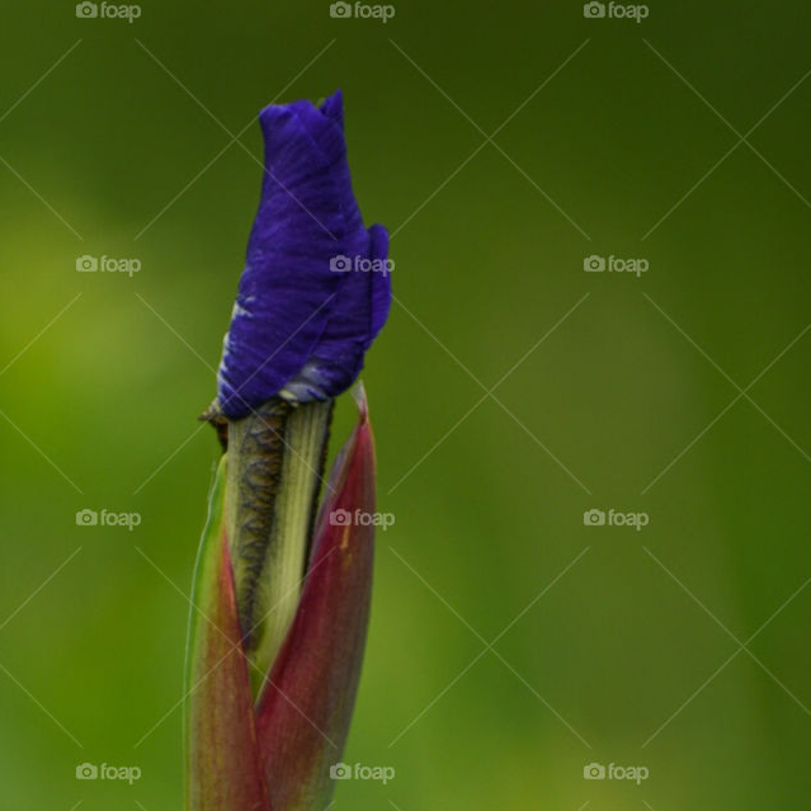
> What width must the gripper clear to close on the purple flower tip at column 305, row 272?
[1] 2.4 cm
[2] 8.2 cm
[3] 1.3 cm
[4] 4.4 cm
3
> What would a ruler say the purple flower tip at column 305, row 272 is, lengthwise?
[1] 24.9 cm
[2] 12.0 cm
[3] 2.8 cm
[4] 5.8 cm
3
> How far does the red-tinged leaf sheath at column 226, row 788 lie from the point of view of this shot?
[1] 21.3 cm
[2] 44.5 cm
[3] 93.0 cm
1
